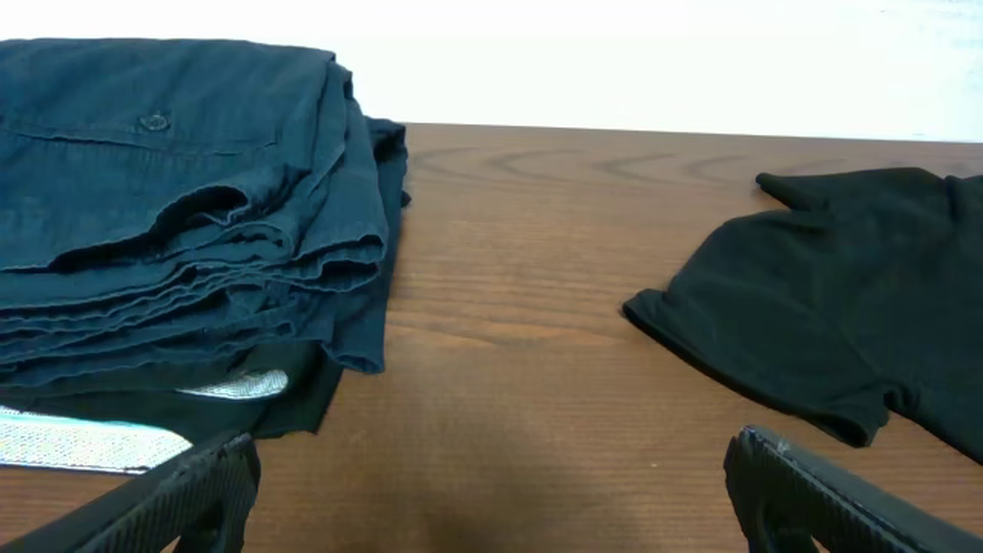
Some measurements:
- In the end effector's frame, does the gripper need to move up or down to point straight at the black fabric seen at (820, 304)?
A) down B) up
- A
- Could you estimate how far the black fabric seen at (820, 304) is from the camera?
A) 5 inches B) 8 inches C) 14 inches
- C
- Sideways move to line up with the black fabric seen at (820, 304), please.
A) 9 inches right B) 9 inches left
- A
